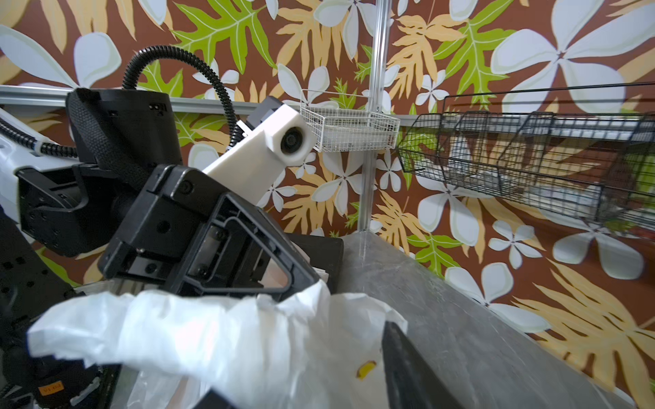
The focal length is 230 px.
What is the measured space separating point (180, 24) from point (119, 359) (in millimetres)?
655

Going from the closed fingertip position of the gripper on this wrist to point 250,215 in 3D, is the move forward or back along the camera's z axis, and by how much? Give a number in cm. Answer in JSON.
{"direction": "forward", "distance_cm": 3.9}

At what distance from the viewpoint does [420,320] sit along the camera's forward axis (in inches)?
19.59

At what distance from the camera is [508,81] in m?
0.47

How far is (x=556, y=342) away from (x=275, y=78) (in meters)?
0.85

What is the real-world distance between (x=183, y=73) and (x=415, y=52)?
1.994 feet

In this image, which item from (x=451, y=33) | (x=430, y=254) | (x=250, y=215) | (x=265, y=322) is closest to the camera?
(x=265, y=322)

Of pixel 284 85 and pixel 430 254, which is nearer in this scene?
pixel 284 85

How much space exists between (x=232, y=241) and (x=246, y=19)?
630 mm

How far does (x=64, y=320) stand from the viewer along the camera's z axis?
0.07m

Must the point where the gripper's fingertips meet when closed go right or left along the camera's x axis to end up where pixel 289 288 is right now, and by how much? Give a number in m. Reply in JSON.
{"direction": "left", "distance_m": 0.019}

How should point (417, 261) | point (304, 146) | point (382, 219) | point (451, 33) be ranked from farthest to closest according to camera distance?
1. point (382, 219)
2. point (417, 261)
3. point (451, 33)
4. point (304, 146)

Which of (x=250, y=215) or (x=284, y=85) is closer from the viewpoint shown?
(x=250, y=215)

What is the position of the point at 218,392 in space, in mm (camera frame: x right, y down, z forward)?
(-28, 46, 60)

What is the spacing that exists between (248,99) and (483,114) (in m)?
0.56

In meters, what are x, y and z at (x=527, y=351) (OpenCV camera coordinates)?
(0.384, 0.264, 0.437)

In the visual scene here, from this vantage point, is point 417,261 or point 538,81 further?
point 417,261

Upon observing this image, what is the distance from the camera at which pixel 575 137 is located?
1.235 ft

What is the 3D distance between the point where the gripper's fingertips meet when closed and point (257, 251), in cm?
8.0

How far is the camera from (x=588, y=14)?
363 mm

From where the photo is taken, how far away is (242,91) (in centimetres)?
60.3

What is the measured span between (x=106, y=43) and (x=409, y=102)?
2.390 ft

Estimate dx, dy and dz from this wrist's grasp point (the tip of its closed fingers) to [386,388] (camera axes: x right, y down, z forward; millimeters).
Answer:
(22, 14, -8)

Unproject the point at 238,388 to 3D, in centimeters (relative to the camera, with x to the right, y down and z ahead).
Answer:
(-2.4, 4.8, 6.4)

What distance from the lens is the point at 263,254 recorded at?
162 millimetres

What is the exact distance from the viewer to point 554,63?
404mm

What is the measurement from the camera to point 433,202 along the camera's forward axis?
2.192 feet
